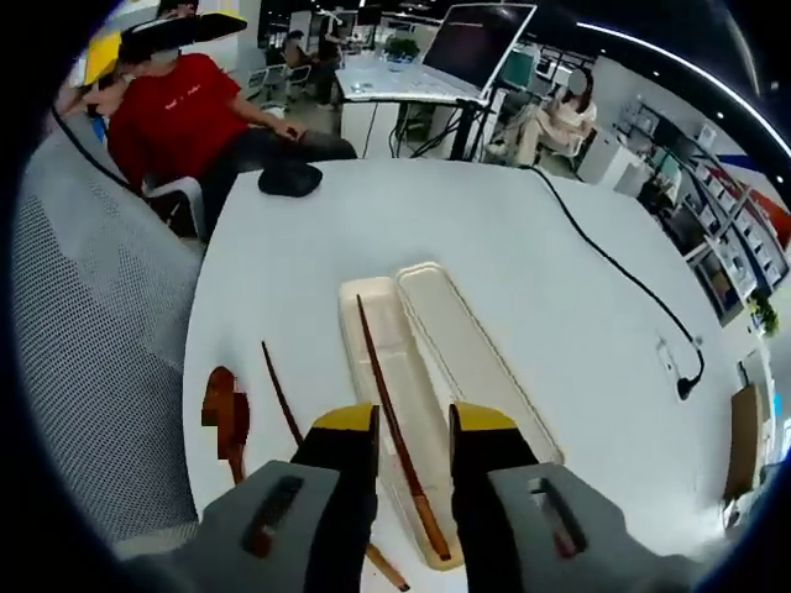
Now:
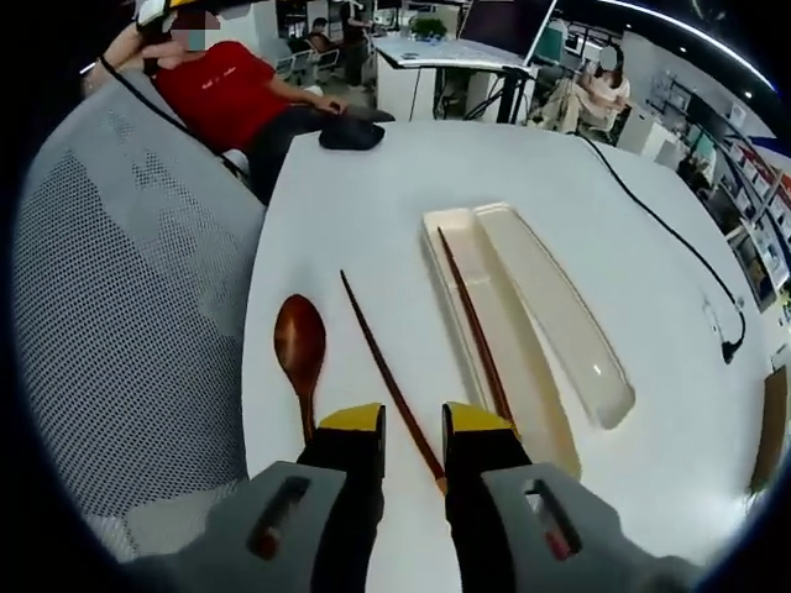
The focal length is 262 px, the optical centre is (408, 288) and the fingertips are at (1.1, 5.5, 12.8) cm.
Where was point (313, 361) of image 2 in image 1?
[238, 431]
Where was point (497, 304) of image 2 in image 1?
[410, 377]
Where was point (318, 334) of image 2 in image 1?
[241, 406]
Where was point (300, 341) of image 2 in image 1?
[226, 413]
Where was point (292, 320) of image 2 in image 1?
[218, 393]
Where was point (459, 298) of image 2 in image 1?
[370, 373]
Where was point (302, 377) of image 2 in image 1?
[230, 445]
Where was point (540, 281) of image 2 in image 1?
[461, 349]
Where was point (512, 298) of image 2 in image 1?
[423, 372]
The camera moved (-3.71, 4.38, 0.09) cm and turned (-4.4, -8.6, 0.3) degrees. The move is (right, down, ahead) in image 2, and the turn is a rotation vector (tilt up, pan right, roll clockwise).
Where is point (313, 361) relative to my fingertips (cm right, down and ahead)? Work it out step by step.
In image 1: (238, 431)
Lens distortion: too large to triangulate
Depth ≈ 16.4 cm
Right of the camera ≈ -6.5 cm
Down from the camera ≈ 5.0 cm
From the fingertips = (right, down, depth) − fingertips = (-6.5, 5.0, 16.4) − (1.1, 5.5, 12.8) = (-7.6, -0.5, 3.6) cm
If I closed now, would that point be between the fingertips? no
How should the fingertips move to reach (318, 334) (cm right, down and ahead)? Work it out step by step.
In image 1: (241, 406)
Lens distortion: too large to triangulate
Depth ≈ 17.4 cm
Right of the camera ≈ -6.4 cm
Down from the camera ≈ 3.2 cm
From the fingertips = (right, down, depth) − fingertips = (-6.4, 3.2, 17.4) − (1.1, 5.5, 12.8) = (-7.5, -2.3, 4.6) cm
If I closed now, would that point be between the fingertips? no
